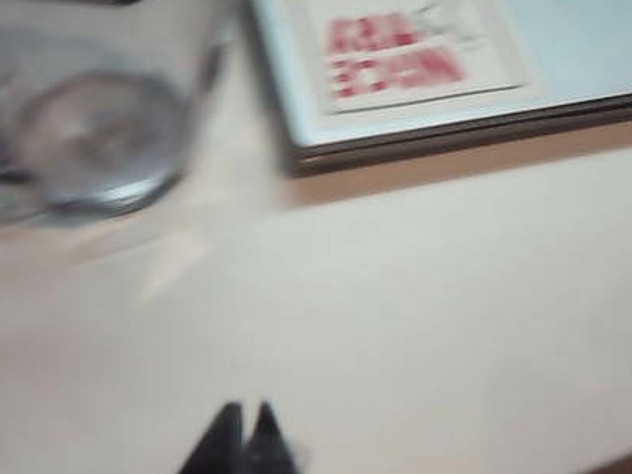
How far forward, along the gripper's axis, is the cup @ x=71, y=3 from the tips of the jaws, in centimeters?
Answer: The cup @ x=71, y=3 is 7.7 cm ahead.
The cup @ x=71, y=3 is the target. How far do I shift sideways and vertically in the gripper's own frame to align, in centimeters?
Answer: Go 4.2 cm left and 3.4 cm up.
